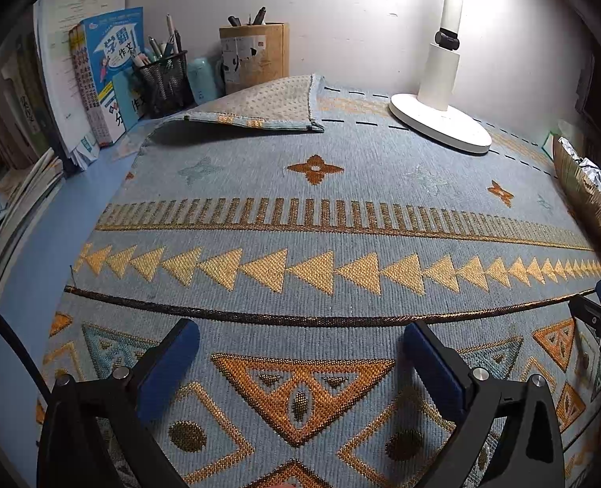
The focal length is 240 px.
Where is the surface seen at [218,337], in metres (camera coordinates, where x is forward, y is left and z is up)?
(0.110, 0.041, -0.046)

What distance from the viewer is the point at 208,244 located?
0.477 ft

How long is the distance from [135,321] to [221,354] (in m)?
0.058

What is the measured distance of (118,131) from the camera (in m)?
0.263

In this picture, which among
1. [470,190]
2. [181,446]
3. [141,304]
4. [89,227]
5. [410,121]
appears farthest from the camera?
[410,121]

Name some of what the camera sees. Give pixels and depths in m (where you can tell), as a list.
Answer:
- cardboard pen box (255,50): 0.228 m
- black mesh pen holder (164,82)

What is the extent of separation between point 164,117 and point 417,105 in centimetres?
37.9

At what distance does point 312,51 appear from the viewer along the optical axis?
11.55 inches

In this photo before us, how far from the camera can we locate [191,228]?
154mm

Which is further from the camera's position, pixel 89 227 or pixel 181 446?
pixel 89 227

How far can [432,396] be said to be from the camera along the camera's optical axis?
0.073 metres

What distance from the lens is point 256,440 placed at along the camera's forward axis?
0.080m

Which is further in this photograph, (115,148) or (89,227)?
(115,148)

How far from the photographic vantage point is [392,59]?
0.952 ft

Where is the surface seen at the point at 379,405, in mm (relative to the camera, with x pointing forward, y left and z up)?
(89, -36, -73)

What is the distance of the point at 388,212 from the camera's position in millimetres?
164

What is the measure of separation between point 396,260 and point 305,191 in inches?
3.17

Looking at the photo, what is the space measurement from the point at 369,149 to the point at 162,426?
0.861ft
